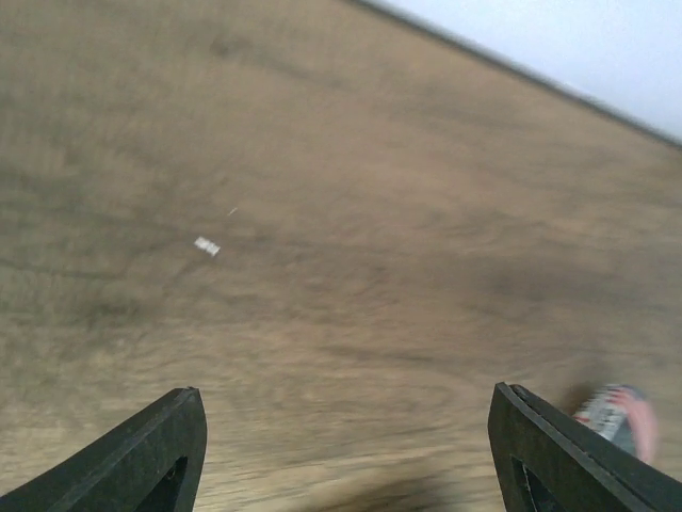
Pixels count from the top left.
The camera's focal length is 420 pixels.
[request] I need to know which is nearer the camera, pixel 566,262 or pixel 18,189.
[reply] It's pixel 18,189.
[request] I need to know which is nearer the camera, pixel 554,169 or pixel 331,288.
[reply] It's pixel 331,288.
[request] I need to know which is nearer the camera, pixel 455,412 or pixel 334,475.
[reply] It's pixel 334,475.
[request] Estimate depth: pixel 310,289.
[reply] Roughly 27.9 cm from the viewpoint.
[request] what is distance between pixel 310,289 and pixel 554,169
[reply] approx 32.0 cm
